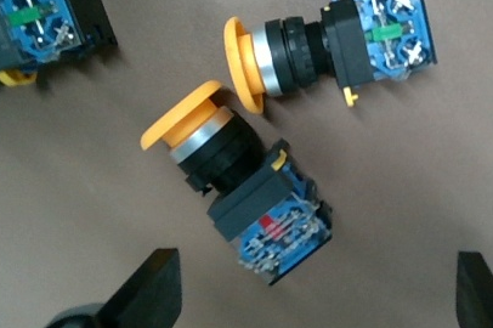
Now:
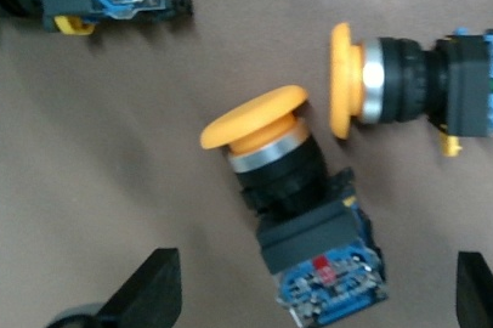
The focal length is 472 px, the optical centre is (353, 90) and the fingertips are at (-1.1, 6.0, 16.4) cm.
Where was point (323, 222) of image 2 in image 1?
[258, 187]
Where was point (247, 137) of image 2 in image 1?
[175, 132]
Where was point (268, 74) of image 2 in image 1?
[194, 77]
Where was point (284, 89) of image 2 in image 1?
[203, 85]
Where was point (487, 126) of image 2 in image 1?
[373, 72]
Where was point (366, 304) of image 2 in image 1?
[314, 247]
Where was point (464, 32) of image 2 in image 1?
out of view
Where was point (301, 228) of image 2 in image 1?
[242, 197]
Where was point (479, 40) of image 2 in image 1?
[349, 2]
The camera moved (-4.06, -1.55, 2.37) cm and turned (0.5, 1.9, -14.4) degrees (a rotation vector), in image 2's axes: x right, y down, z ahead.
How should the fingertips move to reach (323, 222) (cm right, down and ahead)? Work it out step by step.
Same point in image 1: (258, 187)
Lens distortion: small
With the camera's turn undone = (258, 187) rotated by (-0.5, -1.9, 14.4) degrees = (220, 163)
Parallax in x = 220 - 323 = -103 px
Pixels from centre = 220 - 353 = -133 px
Depth = (focal length * move right - pixels from centre * move ahead) / parallax = (472 * (-4.06) - (-133) * 2.37) / (-103) = (-1916.32 - (-315.21)) / (-103) = -1601.11 / (-103) = 15.5 cm
Right of the camera = (x - centre x) * depth / focal length = (323 - 353) * 15.5 / 472 = -1.0 cm
Down from the camera = (y - centre y) * depth / focal length = (222 - 90) * 15.5 / 472 = 4.3 cm
Offset = (right, down, depth) - fingertips = (-1.0, 4.3, 15.5) - (-1.1, 6.0, 16.4) = (0.1, -1.7, -0.9) cm
Between the fingers? maybe
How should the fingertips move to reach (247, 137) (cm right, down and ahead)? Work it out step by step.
Same point in image 1: (175, 132)
Lens distortion: small
With the camera's turn undone = (175, 132) rotated by (-0.5, -1.9, 14.4) degrees = (151, 88)
Parallax in x = 151 - 247 = -96 px
Pixels from centre = 151 - 353 = -202 px
Depth = (focal length * move right - pixels from centre * move ahead) / parallax = (472 * (-4.06) - (-202) * 2.37) / (-96) = (-1916.32 - (-478.74)) / (-96) = -1437.58 / (-96) = 15.0 cm
Right of the camera = (x - centre x) * depth / focal length = (247 - 353) * 15.0 / 472 = -3.4 cm
Down from the camera = (y - centre y) * depth / focal length = (137 - 90) * 15.0 / 472 = 1.5 cm
Offset = (right, down, depth) - fingertips = (-3.4, 1.5, 15.0) - (-1.1, 6.0, 16.4) = (-2.3, -4.5, -1.4) cm
Between the fingers? no
